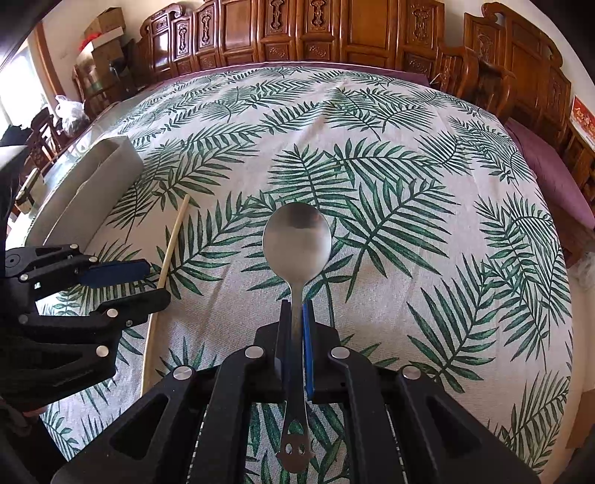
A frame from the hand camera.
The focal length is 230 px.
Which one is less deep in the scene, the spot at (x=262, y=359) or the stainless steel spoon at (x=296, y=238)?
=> The spot at (x=262, y=359), by the look of it.
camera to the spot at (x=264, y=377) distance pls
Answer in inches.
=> Depth: 2.8 inches.
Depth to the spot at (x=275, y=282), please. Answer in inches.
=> 5.9 inches or so.
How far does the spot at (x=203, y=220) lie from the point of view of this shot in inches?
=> Around 7.2 inches.
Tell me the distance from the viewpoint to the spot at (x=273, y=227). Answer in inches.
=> It's roughly 5.6 inches from the lens.
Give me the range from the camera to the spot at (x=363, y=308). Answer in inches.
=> 5.4 inches or so.
